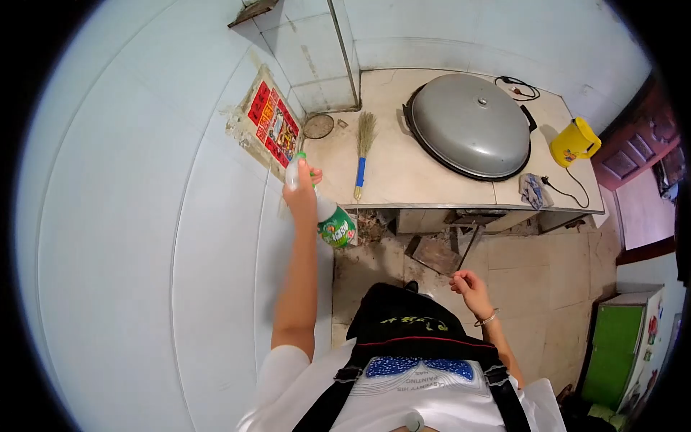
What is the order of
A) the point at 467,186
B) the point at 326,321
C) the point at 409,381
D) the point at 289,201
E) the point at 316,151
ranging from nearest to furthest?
the point at 409,381, the point at 289,201, the point at 467,186, the point at 316,151, the point at 326,321

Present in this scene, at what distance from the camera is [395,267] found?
1390mm

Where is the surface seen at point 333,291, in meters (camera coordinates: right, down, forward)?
(-0.139, 0.414, 1.442)

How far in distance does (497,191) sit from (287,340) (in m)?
0.842

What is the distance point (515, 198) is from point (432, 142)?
40.4 cm

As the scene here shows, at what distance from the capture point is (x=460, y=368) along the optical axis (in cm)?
22.2

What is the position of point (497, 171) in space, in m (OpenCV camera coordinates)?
(0.530, -0.215, 0.677)

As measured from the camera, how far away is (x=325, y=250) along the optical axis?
4.941ft

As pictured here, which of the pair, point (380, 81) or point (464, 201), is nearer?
point (464, 201)

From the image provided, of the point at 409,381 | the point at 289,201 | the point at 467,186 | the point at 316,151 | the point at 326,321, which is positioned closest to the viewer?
the point at 409,381

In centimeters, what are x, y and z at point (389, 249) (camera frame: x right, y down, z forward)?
(23.0, 13.0, 145.1)

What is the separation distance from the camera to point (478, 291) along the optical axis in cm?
40.0

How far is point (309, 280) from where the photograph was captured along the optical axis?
38.3 centimetres

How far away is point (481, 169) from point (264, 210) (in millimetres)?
760

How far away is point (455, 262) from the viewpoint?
1.223 metres

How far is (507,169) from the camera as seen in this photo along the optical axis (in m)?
0.676

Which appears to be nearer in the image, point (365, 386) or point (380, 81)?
point (365, 386)

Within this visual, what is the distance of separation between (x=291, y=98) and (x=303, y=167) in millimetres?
629

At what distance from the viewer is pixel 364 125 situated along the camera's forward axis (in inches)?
33.89

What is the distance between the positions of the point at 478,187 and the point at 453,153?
16.2cm

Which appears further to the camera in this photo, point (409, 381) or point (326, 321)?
point (326, 321)

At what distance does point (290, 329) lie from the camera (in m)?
0.338

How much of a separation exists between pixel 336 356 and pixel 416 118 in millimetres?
886
